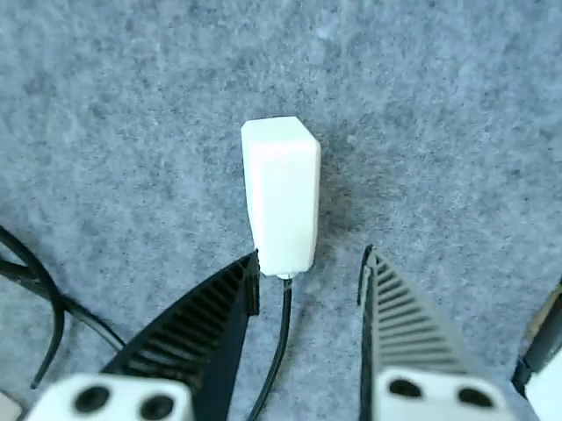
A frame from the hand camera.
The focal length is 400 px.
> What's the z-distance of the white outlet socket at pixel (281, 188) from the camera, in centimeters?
11.7 centimeters from the camera.
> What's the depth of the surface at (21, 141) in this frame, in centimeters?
The surface at (21, 141) sits about 15.4 centimeters away.
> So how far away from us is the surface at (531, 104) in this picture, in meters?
I'd say 0.131 meters.
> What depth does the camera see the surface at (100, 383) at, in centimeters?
Roughly 7.5 centimeters.
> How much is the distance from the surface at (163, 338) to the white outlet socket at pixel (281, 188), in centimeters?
Somewhere around 5.2 centimeters.
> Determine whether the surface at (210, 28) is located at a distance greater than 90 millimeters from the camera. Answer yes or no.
Yes.
